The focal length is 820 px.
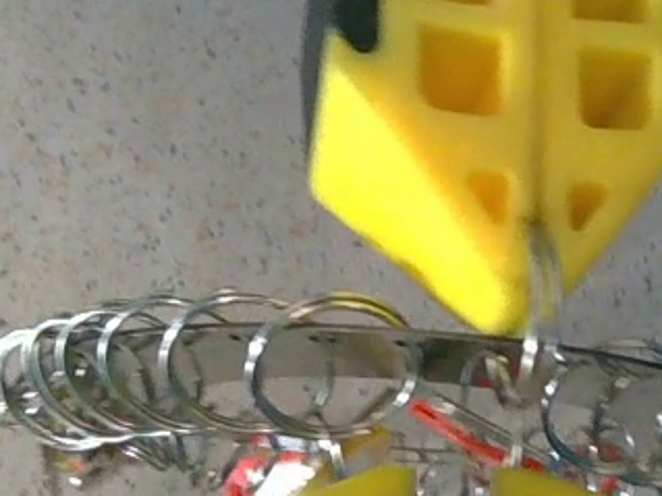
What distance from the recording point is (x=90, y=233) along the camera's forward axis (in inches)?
12.52

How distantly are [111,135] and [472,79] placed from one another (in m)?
0.26

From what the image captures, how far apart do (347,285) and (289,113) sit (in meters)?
0.08

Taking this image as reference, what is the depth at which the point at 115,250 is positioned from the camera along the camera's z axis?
31.7 centimetres

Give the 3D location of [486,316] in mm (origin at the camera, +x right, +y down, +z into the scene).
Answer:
(19, 8, 100)

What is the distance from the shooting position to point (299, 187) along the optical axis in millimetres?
333

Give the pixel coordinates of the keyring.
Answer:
(405,391)

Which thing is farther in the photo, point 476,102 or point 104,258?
point 104,258

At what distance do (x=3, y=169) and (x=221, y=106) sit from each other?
0.09 m

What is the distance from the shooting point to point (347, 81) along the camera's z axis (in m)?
0.09

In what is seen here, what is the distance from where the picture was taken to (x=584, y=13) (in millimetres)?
101

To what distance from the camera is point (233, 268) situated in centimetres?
31.9

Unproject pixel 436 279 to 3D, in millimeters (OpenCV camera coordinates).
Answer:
(14, 4, 104)

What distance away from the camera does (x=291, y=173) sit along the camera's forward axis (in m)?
0.34

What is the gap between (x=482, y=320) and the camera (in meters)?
0.10

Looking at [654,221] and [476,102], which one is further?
[654,221]
